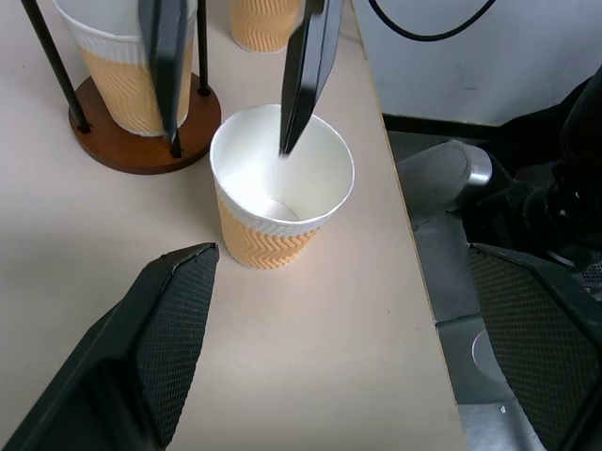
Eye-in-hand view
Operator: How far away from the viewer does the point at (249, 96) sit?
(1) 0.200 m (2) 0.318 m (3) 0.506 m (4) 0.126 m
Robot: (2)
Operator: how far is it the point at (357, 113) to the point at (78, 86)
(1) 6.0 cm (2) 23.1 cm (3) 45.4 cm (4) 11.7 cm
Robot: (2)
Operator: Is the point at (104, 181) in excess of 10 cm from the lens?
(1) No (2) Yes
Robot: (2)
